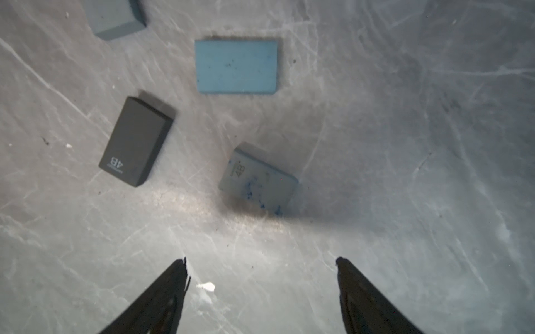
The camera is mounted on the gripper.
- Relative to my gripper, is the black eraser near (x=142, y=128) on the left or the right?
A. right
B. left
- B
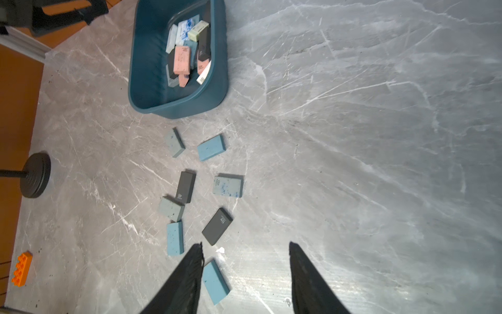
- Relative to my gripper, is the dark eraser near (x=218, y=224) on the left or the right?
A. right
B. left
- B
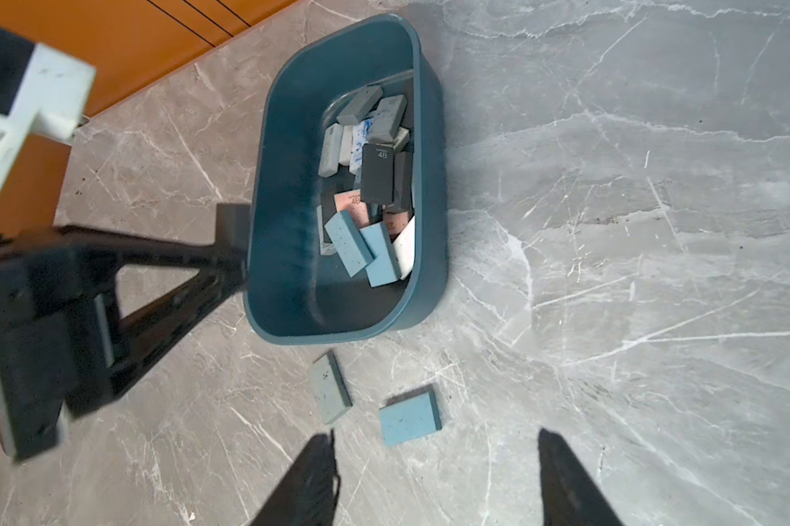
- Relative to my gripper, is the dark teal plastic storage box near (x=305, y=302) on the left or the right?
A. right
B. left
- B
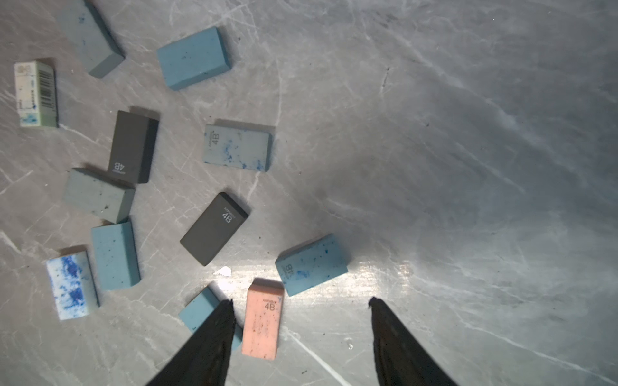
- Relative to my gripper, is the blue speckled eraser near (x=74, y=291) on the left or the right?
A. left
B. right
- A
